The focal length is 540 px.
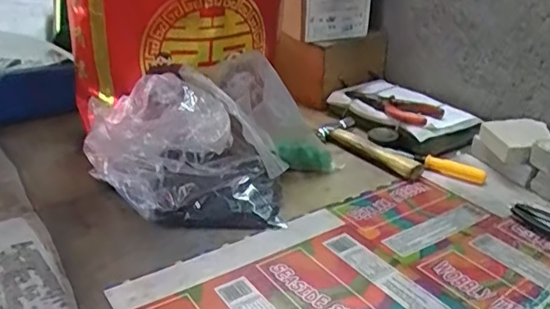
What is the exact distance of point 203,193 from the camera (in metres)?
0.537

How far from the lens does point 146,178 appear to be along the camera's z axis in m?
0.560

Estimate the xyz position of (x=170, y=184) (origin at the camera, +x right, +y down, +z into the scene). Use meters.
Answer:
(-0.107, 0.031, 0.548)

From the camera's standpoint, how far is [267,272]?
0.465 meters

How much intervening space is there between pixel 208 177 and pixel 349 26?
384mm

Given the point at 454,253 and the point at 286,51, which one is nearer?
the point at 454,253

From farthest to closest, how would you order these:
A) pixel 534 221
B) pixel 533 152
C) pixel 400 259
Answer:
pixel 533 152 → pixel 534 221 → pixel 400 259

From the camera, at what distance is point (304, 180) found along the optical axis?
0.612 metres

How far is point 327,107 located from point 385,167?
21.5 cm

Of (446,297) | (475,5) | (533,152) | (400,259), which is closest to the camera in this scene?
(446,297)

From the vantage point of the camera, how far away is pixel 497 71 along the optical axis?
27.96 inches

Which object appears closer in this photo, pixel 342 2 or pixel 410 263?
pixel 410 263

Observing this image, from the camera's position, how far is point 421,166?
61.5 cm

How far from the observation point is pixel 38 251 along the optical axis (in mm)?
495

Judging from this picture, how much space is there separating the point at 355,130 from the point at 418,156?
100mm

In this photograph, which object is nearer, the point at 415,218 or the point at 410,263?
the point at 410,263

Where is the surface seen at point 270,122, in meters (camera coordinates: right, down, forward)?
(-0.005, -0.033, 0.555)

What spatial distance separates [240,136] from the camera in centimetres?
63.4

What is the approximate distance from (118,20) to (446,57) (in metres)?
0.467

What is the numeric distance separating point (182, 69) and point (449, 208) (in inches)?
12.70

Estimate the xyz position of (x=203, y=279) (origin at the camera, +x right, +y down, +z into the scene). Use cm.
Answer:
(-6.1, 10.6, 45.8)

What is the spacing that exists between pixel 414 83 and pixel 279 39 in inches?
10.27

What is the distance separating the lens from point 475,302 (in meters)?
0.431
